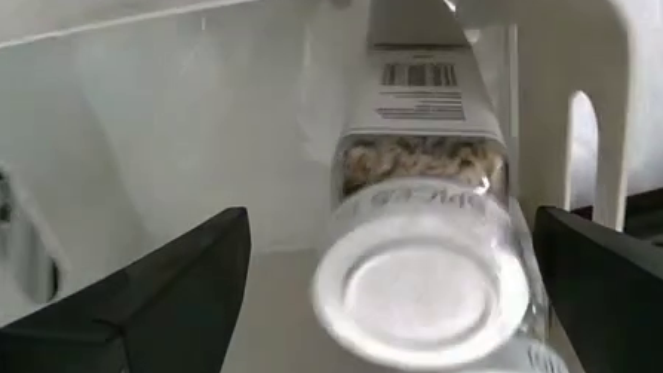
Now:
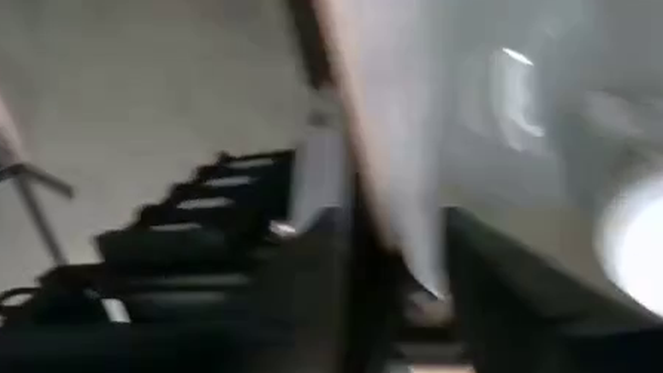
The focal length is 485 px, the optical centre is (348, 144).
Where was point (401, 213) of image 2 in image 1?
hidden
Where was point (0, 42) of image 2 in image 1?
out of view
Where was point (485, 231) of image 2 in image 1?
on the gripper
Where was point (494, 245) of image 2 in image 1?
on the gripper
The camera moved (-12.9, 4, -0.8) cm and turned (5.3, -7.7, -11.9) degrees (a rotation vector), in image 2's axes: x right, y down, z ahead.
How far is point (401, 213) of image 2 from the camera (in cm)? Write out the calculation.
In image 1: hidden, so can't triangulate
Estimated depth: about 25.7 cm
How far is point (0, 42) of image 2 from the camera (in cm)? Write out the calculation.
In image 1: out of view, so can't triangulate
Estimated depth: about 148.3 cm
